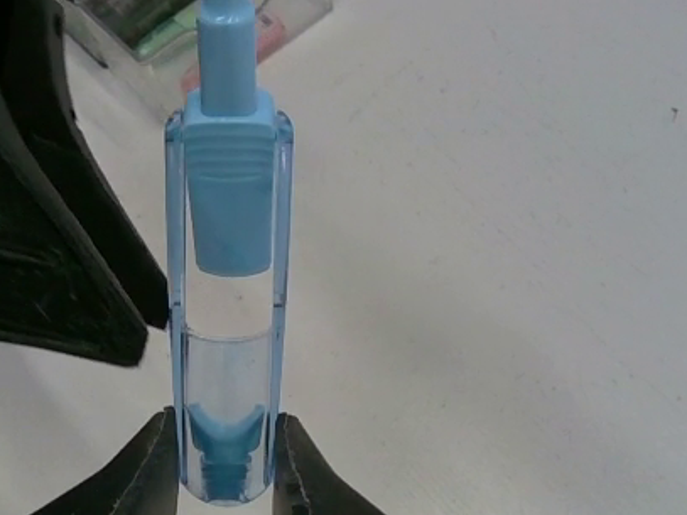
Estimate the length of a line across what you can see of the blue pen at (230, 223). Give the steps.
Real span ≈ 2.5 cm
Opposite edges: (167, 223), (289, 223)
Span in pixels = 289 - 167 = 122 px
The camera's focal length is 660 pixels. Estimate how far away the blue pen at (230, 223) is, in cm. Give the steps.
Distance from the camera = focal length × real span / span in pixels = 660 × 2.5 / 122 = 13.5 cm
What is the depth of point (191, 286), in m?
0.135
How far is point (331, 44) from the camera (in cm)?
46.1
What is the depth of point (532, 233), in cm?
38.5
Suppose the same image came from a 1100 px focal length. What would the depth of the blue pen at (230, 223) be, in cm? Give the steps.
Distance from the camera = focal length × real span / span in pixels = 1100 × 2.5 / 122 = 22.5 cm
